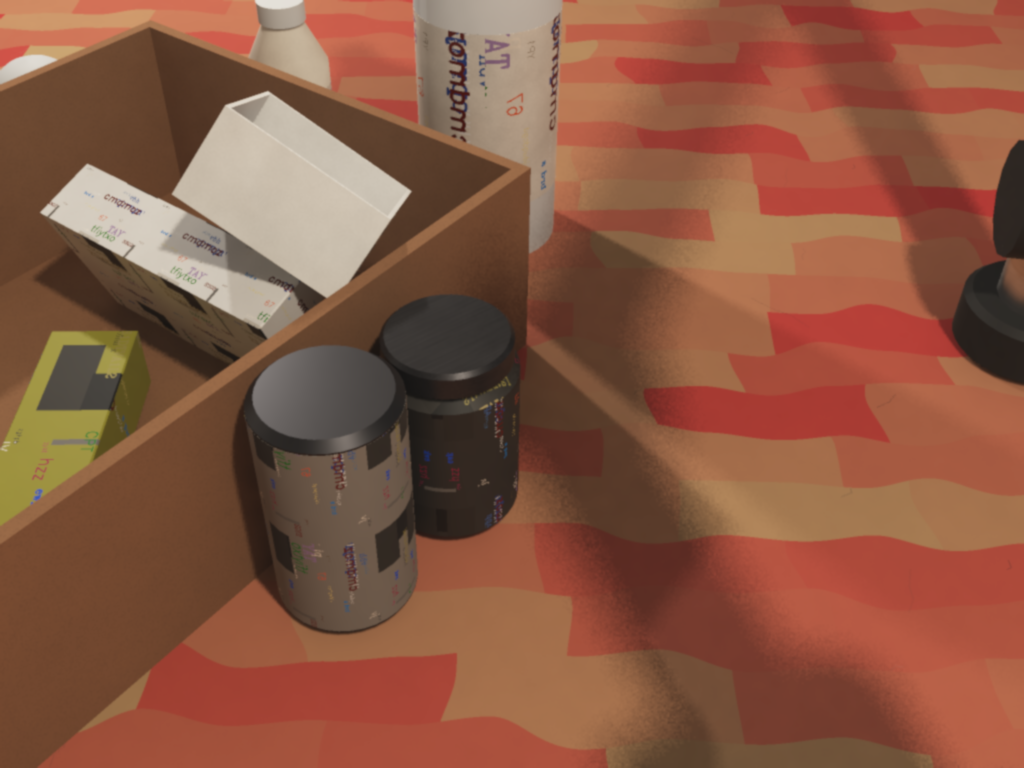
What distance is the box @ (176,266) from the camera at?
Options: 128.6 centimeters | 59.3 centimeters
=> 59.3 centimeters
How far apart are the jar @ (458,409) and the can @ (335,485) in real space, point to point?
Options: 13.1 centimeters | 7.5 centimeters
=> 7.5 centimeters
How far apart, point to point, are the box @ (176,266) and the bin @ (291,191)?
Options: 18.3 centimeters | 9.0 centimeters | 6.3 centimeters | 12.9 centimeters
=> 9.0 centimeters
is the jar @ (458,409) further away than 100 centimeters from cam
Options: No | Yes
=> No
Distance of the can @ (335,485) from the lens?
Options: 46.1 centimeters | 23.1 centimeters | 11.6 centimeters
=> 46.1 centimeters
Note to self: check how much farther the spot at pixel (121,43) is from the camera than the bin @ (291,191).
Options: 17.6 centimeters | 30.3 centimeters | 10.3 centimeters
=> 17.6 centimeters
